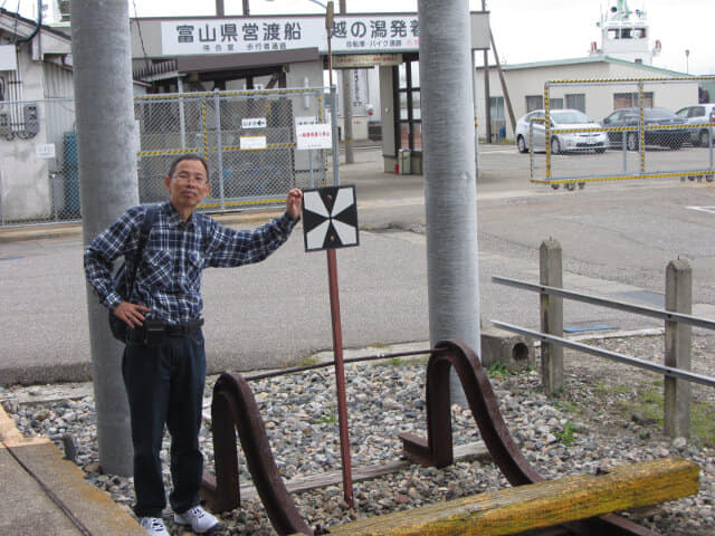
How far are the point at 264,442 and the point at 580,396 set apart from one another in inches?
131

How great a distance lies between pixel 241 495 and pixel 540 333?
2833 millimetres

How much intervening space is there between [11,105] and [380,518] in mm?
17054

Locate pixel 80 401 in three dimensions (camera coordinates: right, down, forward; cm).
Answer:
(-207, 100, 726)

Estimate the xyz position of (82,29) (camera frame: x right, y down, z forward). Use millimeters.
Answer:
(-1472, -1275, 5180)

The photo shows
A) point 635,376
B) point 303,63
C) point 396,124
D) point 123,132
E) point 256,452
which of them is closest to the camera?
point 256,452

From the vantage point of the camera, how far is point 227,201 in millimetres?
19281

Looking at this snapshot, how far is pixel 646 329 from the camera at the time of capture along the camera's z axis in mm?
9008

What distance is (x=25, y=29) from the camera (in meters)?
19.2

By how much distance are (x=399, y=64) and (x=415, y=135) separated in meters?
2.52

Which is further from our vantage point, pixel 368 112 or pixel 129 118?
pixel 368 112

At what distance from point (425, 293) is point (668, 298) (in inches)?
205

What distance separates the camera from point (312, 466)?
5867 mm

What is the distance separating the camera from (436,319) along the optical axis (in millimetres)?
6828

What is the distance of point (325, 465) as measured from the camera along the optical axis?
588 cm

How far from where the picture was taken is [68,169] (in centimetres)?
1986

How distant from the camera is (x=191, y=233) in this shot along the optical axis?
14.6ft

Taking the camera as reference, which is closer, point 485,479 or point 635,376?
point 485,479

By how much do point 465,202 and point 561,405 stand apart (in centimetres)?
159

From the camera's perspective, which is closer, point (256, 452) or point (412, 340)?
point (256, 452)

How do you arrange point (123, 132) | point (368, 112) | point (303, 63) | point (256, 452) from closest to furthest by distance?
point (256, 452) → point (123, 132) → point (303, 63) → point (368, 112)

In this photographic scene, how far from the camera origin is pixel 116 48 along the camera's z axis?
5195mm

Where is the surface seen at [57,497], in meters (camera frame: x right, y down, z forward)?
(-1.45, 1.11, 4.67)
